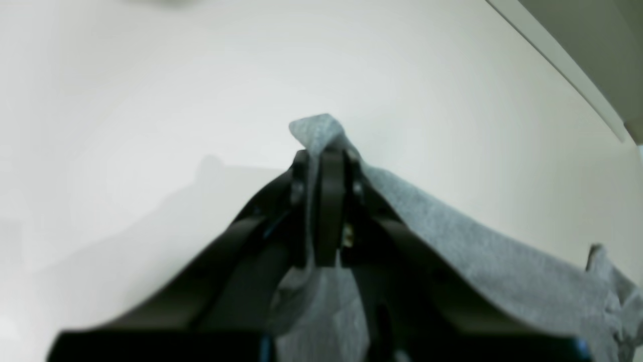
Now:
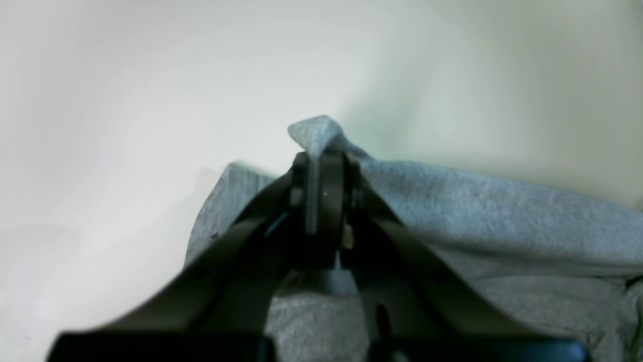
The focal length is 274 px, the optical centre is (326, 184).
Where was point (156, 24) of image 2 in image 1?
[111, 162]
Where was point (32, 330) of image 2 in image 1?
out of view
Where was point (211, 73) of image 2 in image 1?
[167, 228]
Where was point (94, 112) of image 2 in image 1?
out of view
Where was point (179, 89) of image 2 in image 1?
[113, 247]
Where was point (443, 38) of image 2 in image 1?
[442, 210]
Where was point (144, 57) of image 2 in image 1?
[79, 201]
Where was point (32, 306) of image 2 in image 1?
out of view
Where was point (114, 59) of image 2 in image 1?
[32, 200]
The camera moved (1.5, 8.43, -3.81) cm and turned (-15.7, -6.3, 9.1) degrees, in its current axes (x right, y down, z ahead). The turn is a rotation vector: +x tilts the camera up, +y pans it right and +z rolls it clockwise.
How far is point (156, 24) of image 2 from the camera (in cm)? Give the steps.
In image 1: (111, 162)
Lens distortion: small
Without the rotation = (111, 162) rotated by (15.7, 6.3, -9.1) degrees = (142, 120)
Parallax in y = 120 − 24 = 96 px
Pixels from centre = 120 − 184 = -64 px
Depth = (focal length × move down − pixels from centre × move ahead) / parallax = (274 × 8.43 − (-64) × (-3.81)) / 96 = (2309.82 − 243.84) / 96 = 2065.98 / 96 = 21.5 cm
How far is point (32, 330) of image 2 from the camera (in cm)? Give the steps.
In image 1: out of view, so can't triangulate
Depth ≈ 18.1 cm
